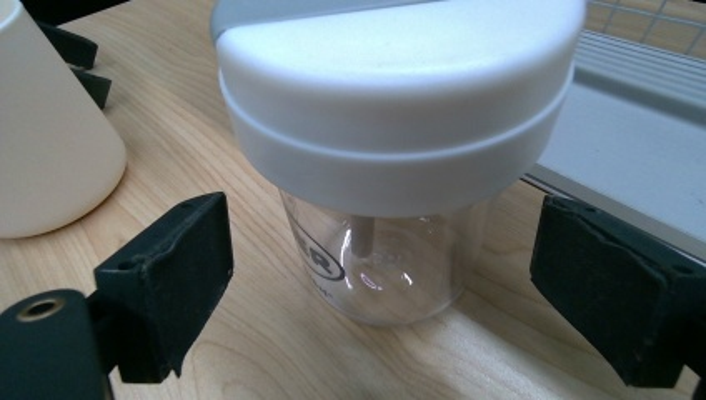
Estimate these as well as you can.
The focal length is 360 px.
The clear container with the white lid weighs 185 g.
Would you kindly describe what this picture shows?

A clear container with a white and grey lid stands on a light wood-grain surface between two black gripper jaws, with a cream-coloured object to the left and a pale ridged surface to the right.

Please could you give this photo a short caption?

Lidded clear jar between black gripper jaws

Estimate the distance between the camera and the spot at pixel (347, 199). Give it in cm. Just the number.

7

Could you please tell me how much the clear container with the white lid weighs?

185 g

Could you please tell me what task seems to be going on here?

The gripper seems to be positioned to grasp the container between its jaws.

